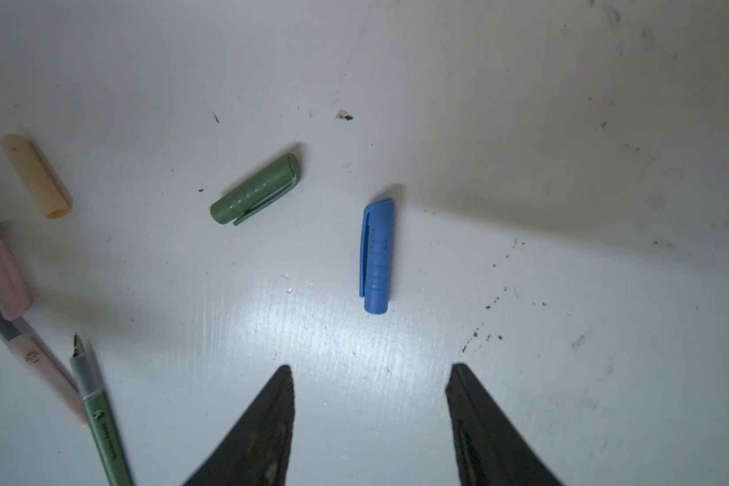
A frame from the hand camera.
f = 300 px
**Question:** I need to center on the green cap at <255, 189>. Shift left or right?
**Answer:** left

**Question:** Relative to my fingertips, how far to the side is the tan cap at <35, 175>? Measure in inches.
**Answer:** left: 8.7 in

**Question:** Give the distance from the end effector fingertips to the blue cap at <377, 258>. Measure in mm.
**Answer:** roughly 67 mm

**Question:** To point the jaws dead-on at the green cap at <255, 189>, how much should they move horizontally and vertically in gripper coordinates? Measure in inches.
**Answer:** left: 2.4 in, up: 0.9 in

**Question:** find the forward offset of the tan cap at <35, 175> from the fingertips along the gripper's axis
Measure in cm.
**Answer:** roughly 12.6 cm

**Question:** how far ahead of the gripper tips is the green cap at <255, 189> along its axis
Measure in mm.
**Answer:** roughly 92 mm

